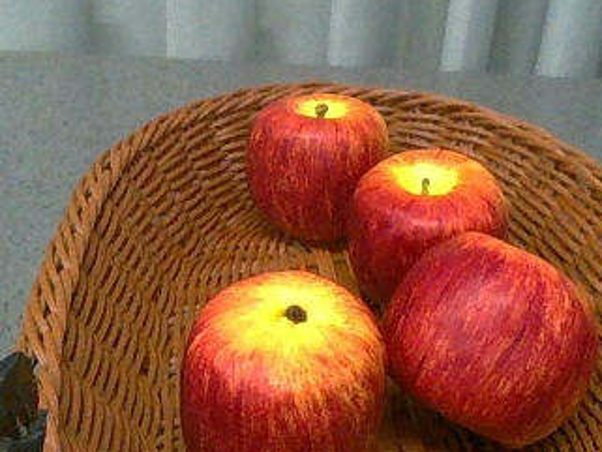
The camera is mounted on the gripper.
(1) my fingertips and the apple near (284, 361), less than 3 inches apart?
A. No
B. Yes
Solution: A. No
